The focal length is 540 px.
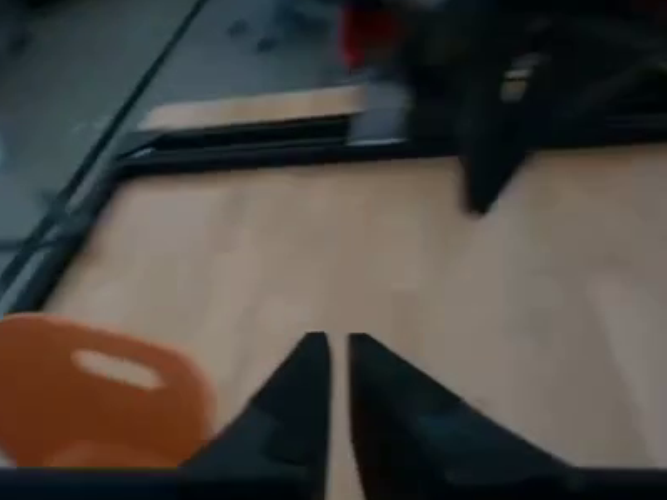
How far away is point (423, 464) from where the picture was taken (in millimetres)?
61

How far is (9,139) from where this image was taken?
100.39 inches

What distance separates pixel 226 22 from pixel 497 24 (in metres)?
3.416

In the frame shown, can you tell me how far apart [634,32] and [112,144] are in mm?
2466

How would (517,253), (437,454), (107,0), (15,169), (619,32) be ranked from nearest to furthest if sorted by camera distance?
(437,454), (619,32), (517,253), (15,169), (107,0)

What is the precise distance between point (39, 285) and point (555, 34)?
482mm

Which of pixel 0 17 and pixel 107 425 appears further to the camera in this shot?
pixel 0 17

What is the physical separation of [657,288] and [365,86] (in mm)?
395

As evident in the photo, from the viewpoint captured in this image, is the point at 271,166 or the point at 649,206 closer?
the point at 649,206

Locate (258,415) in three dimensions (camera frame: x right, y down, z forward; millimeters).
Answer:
(-10, 21, 68)

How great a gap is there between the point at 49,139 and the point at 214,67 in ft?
3.005

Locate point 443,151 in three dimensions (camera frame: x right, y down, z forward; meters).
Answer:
(0.113, -0.103, 0.579)

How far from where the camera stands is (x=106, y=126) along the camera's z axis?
8.223ft

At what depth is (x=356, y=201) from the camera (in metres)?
0.545

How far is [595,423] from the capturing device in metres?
0.349

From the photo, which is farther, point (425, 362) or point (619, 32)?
point (425, 362)

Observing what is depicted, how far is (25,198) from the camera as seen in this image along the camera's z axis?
7.011ft

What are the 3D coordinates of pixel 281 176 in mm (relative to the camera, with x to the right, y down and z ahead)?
(-58, -81, 595)

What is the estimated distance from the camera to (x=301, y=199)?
0.559 meters

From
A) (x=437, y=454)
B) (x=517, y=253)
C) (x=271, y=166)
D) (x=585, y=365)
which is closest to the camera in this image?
(x=437, y=454)

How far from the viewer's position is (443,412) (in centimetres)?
7.2

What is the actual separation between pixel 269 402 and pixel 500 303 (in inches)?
15.08

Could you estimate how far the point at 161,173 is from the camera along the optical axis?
2.069 ft
